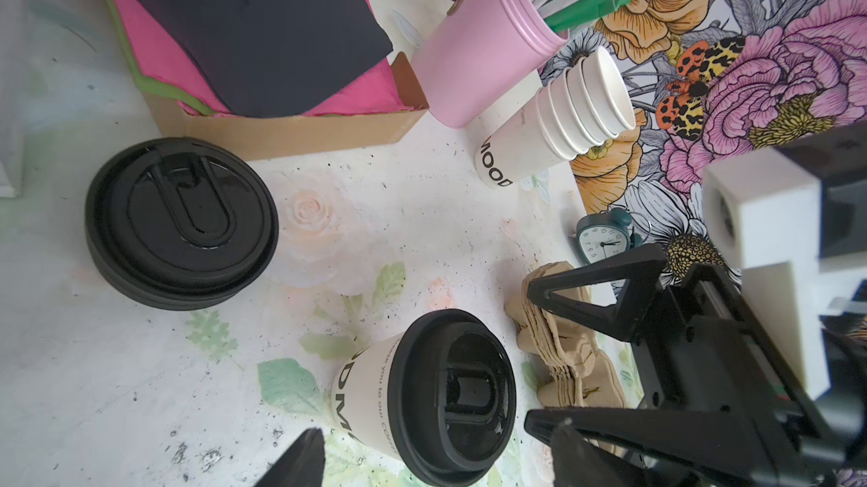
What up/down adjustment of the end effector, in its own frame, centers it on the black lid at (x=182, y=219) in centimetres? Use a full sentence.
The TCP, moving up or down in the tool frame to center on the black lid at (x=182, y=219), needs to go 3.1 centimeters up.
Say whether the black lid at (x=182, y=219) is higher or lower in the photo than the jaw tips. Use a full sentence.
In the photo, the black lid at (x=182, y=219) appears higher than the jaw tips.
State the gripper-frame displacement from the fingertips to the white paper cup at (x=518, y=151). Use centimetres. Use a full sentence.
Measured from the fingertips in the gripper frame, the white paper cup at (x=518, y=151) lies 9.3 centimeters to the right, 2.0 centimeters up and 34.6 centimeters forward.
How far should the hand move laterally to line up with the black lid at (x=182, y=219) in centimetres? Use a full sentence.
The horizontal offset in the image from the tool tip to the black lid at (x=182, y=219) is 13.1 centimeters to the left.
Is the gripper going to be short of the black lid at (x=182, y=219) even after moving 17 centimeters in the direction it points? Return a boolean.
False
